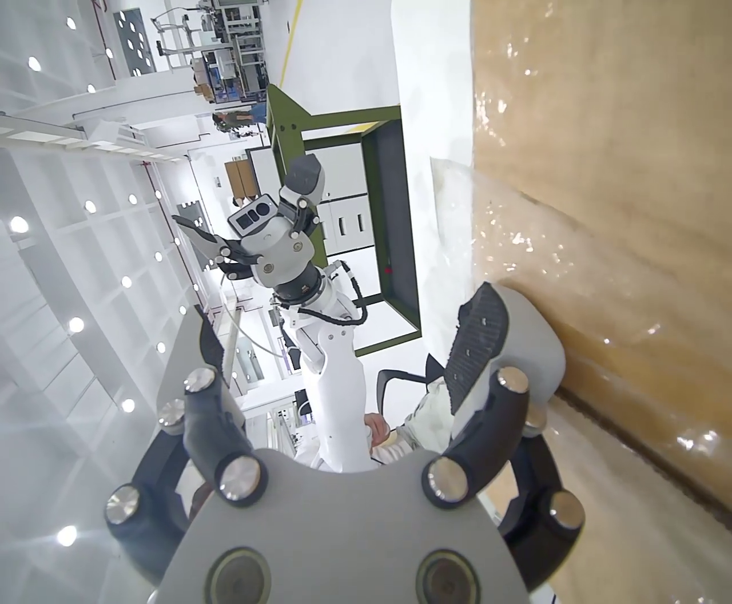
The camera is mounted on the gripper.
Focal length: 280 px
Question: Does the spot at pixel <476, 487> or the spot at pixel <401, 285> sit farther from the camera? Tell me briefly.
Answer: Farther: the spot at pixel <401, 285>

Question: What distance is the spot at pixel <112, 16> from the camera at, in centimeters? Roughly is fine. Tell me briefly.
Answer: 386 centimetres, roughly.

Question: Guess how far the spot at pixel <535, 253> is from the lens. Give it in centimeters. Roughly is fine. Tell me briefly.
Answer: It's 8 centimetres away.

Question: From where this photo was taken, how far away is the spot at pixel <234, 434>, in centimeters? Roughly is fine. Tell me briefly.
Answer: I'd estimate 7 centimetres.

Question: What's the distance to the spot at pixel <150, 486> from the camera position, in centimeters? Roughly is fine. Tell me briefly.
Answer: Around 6 centimetres.

